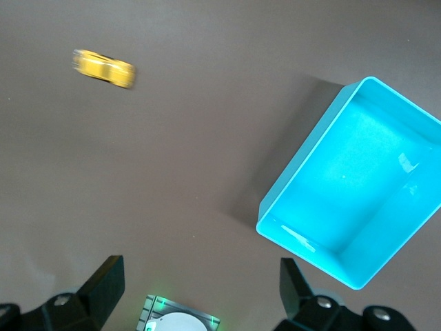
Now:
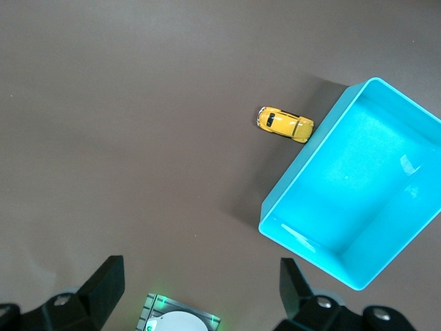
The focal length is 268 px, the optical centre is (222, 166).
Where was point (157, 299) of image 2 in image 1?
[156, 301]
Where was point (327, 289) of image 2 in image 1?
[327, 289]
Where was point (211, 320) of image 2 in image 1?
[211, 321]
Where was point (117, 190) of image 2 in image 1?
[115, 192]
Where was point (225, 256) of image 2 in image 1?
[224, 256]
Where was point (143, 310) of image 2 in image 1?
[143, 312]
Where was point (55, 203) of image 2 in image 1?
[54, 205]
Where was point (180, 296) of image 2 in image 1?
[179, 298]
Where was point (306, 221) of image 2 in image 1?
[304, 221]
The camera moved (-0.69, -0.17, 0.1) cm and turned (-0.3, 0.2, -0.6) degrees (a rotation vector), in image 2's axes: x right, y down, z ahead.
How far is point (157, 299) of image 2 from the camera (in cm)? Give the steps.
Same point in image 1: (156, 301)
Lens distortion: small
With the camera's turn undone = (156, 301) rotated by (0.3, -0.2, 0.6) degrees = (154, 299)
Shift in x = 154 − 157 = -3 px, too small to triangulate
Estimated depth ≈ 67.0 cm
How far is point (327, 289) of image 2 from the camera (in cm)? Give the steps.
Same point in image 1: (327, 289)
Lens distortion: small
With the camera's turn undone = (327, 289) rotated by (0.3, -0.2, 0.6) degrees = (324, 288)
Shift in x = 324 − 327 = -3 px, too small to triangulate
Estimated depth ≈ 62.5 cm
